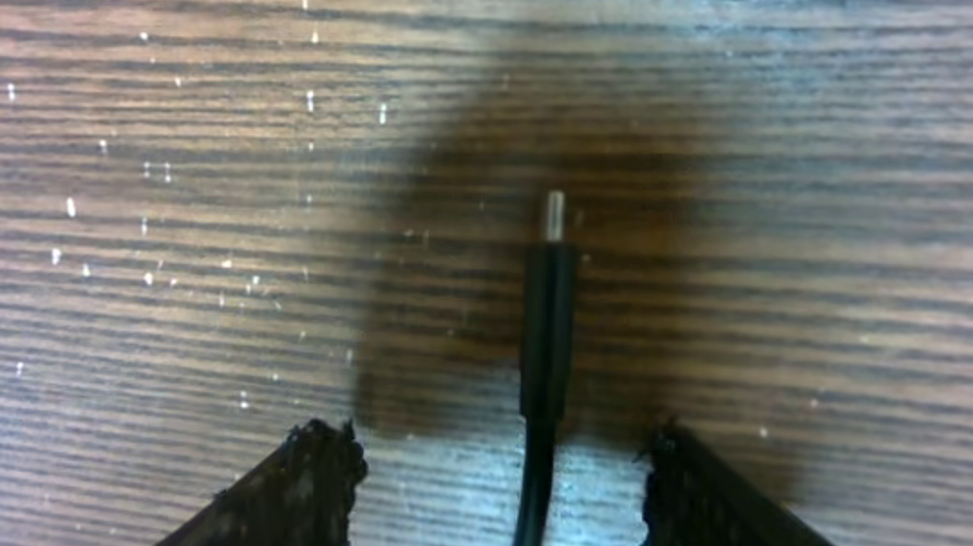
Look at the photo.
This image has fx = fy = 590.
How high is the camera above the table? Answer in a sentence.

It's 95 millimetres up.

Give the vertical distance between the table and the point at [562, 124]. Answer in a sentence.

Its height is 0 millimetres.

